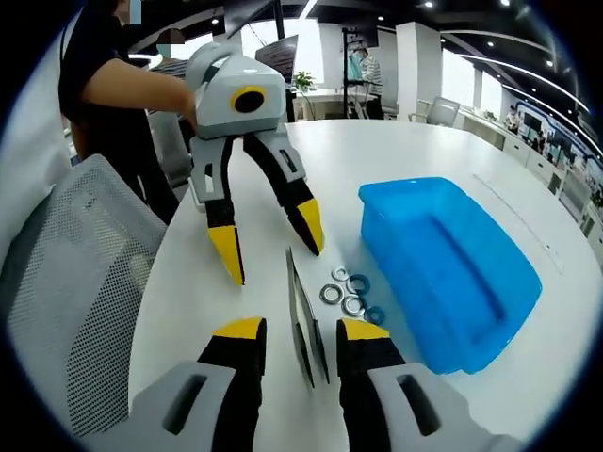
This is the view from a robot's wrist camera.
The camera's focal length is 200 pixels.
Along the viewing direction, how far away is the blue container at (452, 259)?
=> 6.2 in
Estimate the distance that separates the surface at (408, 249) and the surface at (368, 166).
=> 9.5 in
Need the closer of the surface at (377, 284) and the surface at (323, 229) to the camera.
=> the surface at (377, 284)
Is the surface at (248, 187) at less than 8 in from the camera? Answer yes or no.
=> no
